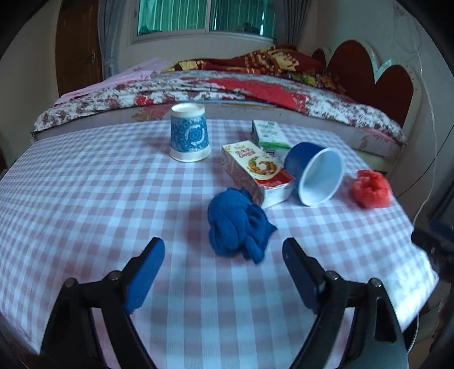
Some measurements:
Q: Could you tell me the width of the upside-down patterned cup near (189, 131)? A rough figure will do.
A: 6 cm
